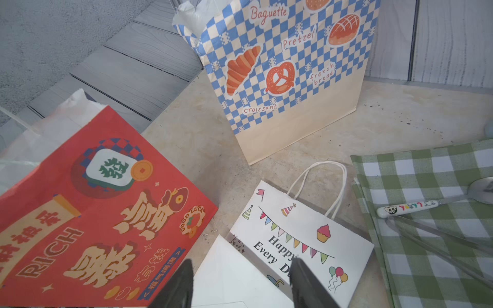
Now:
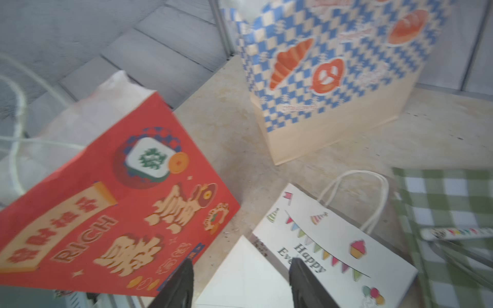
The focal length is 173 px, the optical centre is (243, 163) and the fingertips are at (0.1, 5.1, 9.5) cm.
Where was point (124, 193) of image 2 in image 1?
[87, 203]
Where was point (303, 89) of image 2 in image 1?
[260, 92]
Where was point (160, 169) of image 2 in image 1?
[122, 177]
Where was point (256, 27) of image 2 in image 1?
[203, 40]
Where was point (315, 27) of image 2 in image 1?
[259, 36]
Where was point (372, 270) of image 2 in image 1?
[337, 251]
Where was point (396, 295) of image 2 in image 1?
[358, 270]
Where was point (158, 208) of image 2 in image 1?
[127, 216]
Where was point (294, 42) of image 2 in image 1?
[242, 50]
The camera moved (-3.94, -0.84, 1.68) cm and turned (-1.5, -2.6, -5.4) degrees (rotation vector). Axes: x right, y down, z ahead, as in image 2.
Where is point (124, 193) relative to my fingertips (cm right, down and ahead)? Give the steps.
Same point in image 1: (87, 203)
Lens distortion: small
With the camera's turn undone = (87, 203) rotated by (1.5, 2.6, 5.4) degrees = (99, 183)
Disparity in x = 99 − 124 = -25 px
Pixels from centre = 99 − 243 = -144 px
Depth = (focal length × move right − pixels from centre × move ahead) ÷ disparity = (173 × (-3.94) − (-144) × 1.68) ÷ (-25) = (-681.62 − (-241.92)) ÷ (-25) = -439.7 ÷ (-25) = 17.6 cm
Right of the camera ≈ -12.1 cm
Down from the camera ≈ 2.8 cm
Offset = (right, down, depth) − fingertips = (-12.1, 2.8, 17.6) − (0.1, 5.1, 9.5) = (-12.2, -2.3, 8.1) cm
Is that point where the fingertips would close? no
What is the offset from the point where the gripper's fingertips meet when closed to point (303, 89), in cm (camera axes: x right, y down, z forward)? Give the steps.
Same point in image 1: (260, 92)
Lens distortion: small
With the camera's turn undone = (260, 92) rotated by (1.5, 2.6, 5.4) degrees = (275, 89)
Disparity in x = 275 − 303 = -28 px
Pixels from centre = 275 − 243 = 32 px
Depth = (focal length × move right − pixels from centre × move ahead) ÷ disparity = (173 × (-3.94) − 32 × 1.68) ÷ (-28) = (-681.62 − 53.76) ÷ (-28) = -735.38 ÷ (-28) = 26.3 cm
Right of the camera ≈ 9.2 cm
Down from the camera ≈ -10.6 cm
Offset = (right, down, depth) − fingertips = (9.2, -10.6, 26.3) − (0.1, 5.1, 9.5) = (9.1, -15.7, 16.8) cm
Is that point where the fingertips would close? no
